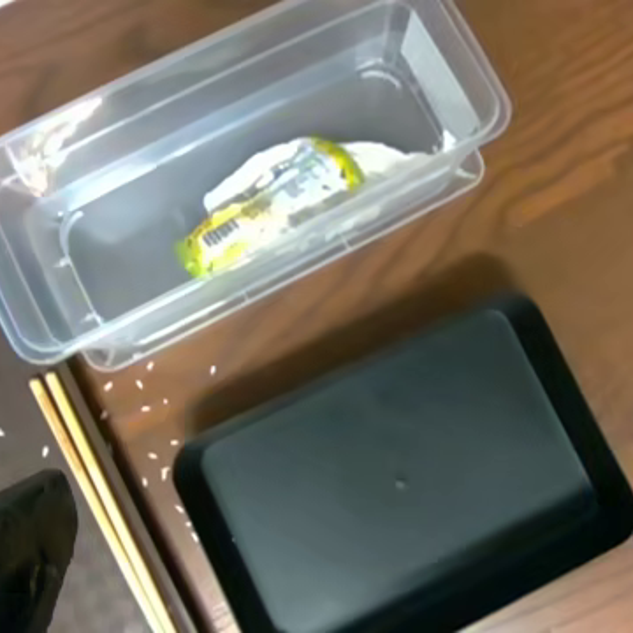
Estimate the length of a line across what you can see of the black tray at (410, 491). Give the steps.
True size ≈ 27.6 cm
Edge pixels: (219, 581), (589, 411)
Apparent size = √((589 - 219)² + (581 - 411)²) = 407 px
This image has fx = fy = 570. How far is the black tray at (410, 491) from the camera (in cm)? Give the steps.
Distance from the camera = focal length × true size / apparent size = 570 × 27.6 / 407 = 38.7 cm
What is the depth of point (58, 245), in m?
0.416
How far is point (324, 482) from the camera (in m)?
0.405
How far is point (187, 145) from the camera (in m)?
0.427
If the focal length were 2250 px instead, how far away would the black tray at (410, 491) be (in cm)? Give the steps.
Distance from the camera = focal length × true size / apparent size = 2250 × 27.6 / 407 = 152.6 cm
